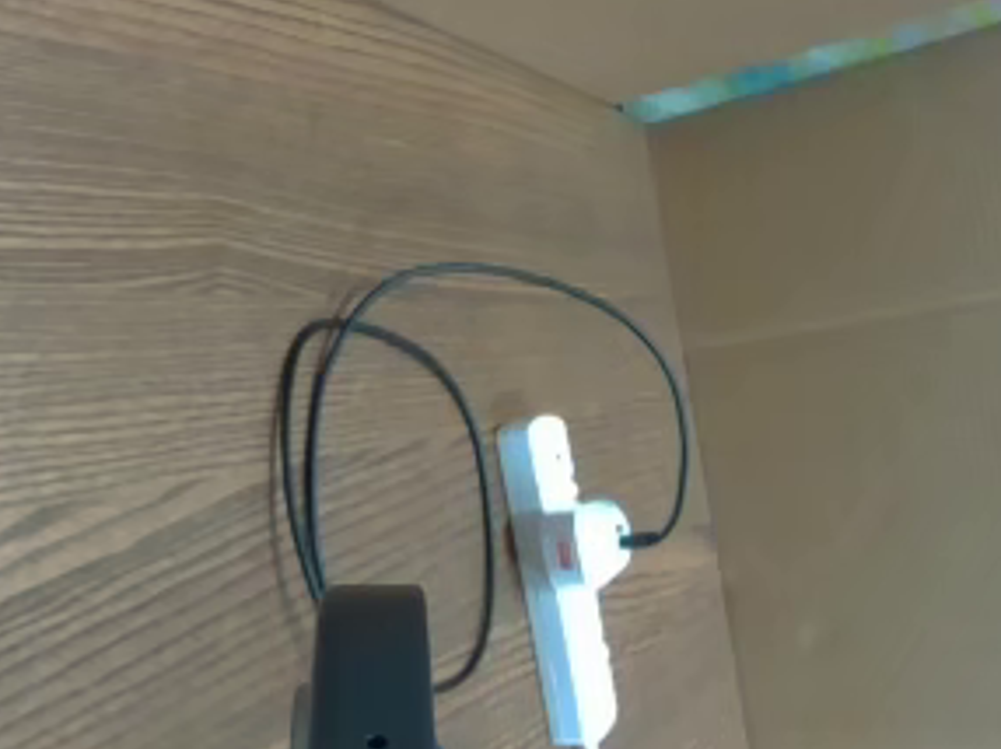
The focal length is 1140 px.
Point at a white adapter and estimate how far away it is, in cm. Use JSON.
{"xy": [572, 551], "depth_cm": 68.1}
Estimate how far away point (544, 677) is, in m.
0.72
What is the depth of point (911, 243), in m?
0.95
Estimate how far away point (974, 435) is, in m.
0.94
